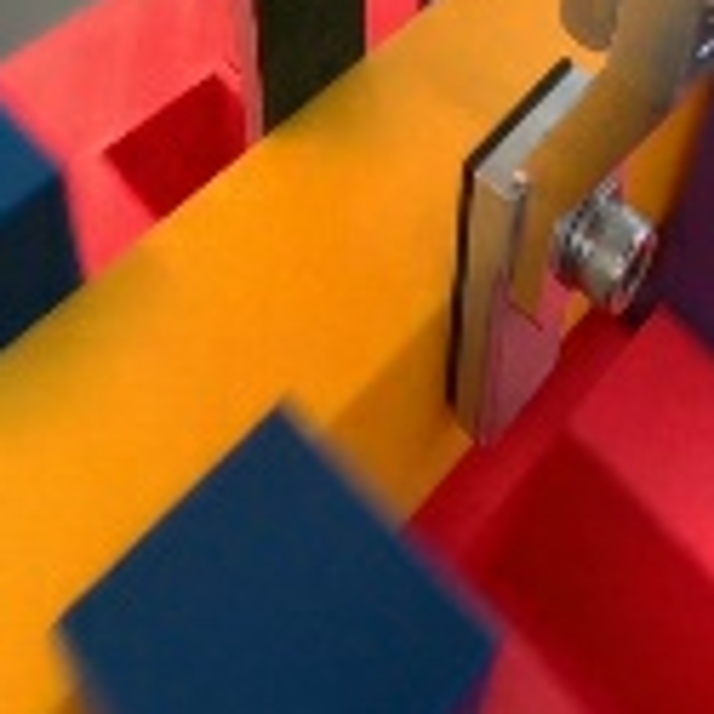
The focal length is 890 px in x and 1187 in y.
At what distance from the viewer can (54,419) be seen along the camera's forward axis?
109 millimetres

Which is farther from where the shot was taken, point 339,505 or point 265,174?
point 265,174

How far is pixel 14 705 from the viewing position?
0.296ft

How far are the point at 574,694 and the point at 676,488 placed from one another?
0.05 metres

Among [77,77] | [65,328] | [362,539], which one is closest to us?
[362,539]

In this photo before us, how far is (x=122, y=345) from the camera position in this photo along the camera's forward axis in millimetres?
115

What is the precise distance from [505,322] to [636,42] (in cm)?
3.1

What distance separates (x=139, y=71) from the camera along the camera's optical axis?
0.21 metres

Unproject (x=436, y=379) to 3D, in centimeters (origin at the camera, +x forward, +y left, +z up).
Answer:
(13.2, -1.2, -0.3)

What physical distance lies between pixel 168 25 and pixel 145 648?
0.518 ft

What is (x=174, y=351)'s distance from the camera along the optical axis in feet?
0.38

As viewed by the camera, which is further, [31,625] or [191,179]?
[191,179]

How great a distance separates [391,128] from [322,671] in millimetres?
75

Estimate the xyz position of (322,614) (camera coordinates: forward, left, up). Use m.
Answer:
(0.089, 0.003, -0.020)

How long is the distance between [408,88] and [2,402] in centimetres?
7.4

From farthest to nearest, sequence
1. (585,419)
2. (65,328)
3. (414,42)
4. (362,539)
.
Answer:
(585,419)
(414,42)
(65,328)
(362,539)

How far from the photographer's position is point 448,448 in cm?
14.9

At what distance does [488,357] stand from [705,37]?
41mm

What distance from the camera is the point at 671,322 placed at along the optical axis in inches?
7.43

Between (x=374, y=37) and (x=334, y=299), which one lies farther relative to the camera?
(x=374, y=37)

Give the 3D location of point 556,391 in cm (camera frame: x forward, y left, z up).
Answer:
(19.0, -4.2, -0.6)

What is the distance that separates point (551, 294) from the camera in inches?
4.67

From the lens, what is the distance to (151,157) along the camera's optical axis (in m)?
0.21
